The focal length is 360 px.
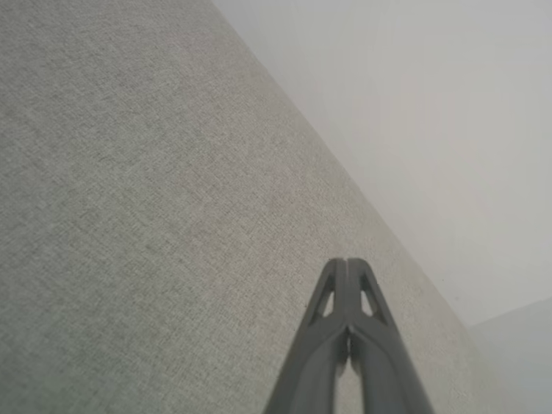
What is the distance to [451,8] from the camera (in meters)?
0.478

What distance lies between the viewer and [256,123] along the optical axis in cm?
32.9

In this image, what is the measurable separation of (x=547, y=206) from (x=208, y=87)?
2.002 ft

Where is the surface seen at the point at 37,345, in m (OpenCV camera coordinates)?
(-0.088, 0.052, 0.151)

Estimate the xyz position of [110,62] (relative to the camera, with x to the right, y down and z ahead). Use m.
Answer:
(-0.100, -0.089, 0.242)

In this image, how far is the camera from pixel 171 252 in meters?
0.204

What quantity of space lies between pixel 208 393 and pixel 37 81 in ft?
0.575

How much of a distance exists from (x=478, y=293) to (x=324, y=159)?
55.3 cm

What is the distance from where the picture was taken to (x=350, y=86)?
58.3 cm

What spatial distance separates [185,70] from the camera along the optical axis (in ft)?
0.965

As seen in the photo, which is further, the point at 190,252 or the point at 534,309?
the point at 534,309

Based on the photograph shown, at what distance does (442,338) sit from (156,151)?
34.6cm

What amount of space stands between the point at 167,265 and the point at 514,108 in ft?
1.852

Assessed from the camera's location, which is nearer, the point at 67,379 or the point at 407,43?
the point at 67,379

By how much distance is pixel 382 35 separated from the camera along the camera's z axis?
528 millimetres

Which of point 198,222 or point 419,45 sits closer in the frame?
point 198,222

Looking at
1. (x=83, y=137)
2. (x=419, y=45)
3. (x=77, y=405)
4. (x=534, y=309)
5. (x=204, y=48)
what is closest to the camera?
(x=77, y=405)

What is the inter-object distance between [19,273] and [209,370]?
0.091m

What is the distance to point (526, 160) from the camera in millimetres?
544

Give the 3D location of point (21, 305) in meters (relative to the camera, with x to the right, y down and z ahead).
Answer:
(-0.095, 0.037, 0.154)

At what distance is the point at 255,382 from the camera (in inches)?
7.94

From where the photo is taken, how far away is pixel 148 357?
0.572 ft

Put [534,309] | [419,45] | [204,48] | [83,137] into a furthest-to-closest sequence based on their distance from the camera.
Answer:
[534,309]
[419,45]
[204,48]
[83,137]
